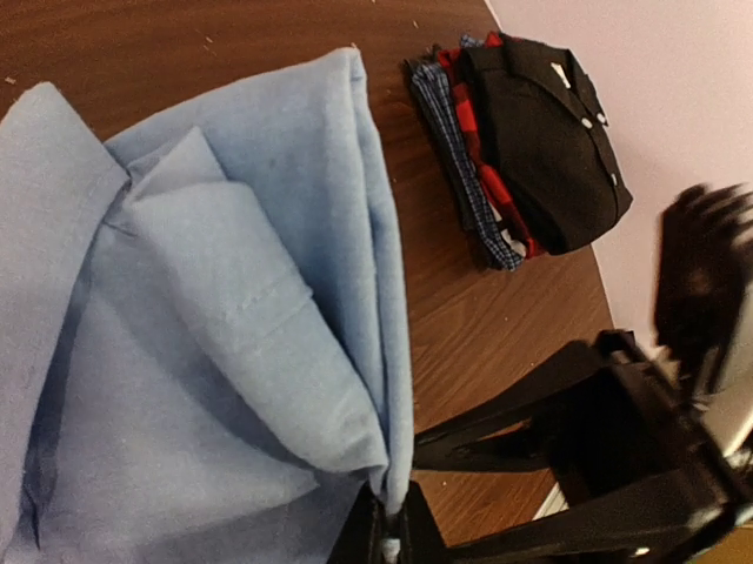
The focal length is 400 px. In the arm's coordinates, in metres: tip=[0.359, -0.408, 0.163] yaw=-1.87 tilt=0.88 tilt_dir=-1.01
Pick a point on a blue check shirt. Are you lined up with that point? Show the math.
Blue check shirt: pixel (453, 141)
Going straight down, the gripper lands at: (227, 423)
Gap right in the picture ≈ 0.169 m
Gap up in the picture ≈ 0.235 m
Picture right, in the arm's axes = (cos(yaw), sin(yaw)) = (cos(-1.87), sin(-1.87)) = (-0.295, -0.956)
Picture up, in the arm's axes = (-sin(yaw), cos(yaw)) = (0.956, -0.295)
Move = gap right · picture right + gap up · picture up = 0.169 · (-0.295, -0.956) + 0.235 · (0.956, -0.295) = (0.175, -0.231) m
New position = tip + move = (0.359, -0.408) + (0.175, -0.231) = (0.534, -0.639) m
Distance to move = √(0.175² + (-0.231)²) = 0.290 m
Lined up (within 0.02 m)? 0.290 ≥ 0.02, so no
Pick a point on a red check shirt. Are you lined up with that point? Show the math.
Red check shirt: pixel (514, 217)
Going straight down, the gripper lands at: (227, 423)
Gap right in the picture ≈ 0.210 m
Gap up in the picture ≈ 0.162 m
Picture right, in the arm's axes = (cos(yaw), sin(yaw)) = (cos(-1.87), sin(-1.87)) = (-0.295, -0.956)
Picture up, in the arm's axes = (-sin(yaw), cos(yaw)) = (0.956, -0.295)
Move = gap right · picture right + gap up · picture up = 0.210 · (-0.295, -0.956) + 0.162 · (0.956, -0.295) = (0.093, -0.249) m
New position = tip + move = (0.359, -0.408) + (0.093, -0.249) = (0.452, -0.657) m
Distance to move = √(0.093² + (-0.249)²) = 0.266 m
Lined up (within 0.02 m)? 0.266 ≥ 0.02, so no
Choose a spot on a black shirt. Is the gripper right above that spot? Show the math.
Black shirt: pixel (547, 141)
Going straight down, the gripper lands at: (227, 423)
Gap right in the picture ≈ 0.230 m
Gap up in the picture ≈ 0.235 m
Picture right, in the arm's axes = (cos(yaw), sin(yaw)) = (cos(-1.87), sin(-1.87)) = (-0.295, -0.956)
Picture up, in the arm's axes = (-sin(yaw), cos(yaw)) = (0.956, -0.295)
Move = gap right · picture right + gap up · picture up = 0.230 · (-0.295, -0.956) + 0.235 · (0.956, -0.295) = (0.157, -0.289) m
New position = tip + move = (0.359, -0.408) + (0.157, -0.289) = (0.516, -0.697) m
Distance to move = √(0.157² + (-0.289)²) = 0.329 m
Lined up (within 0.02 m)? 0.329 ≥ 0.02, so no
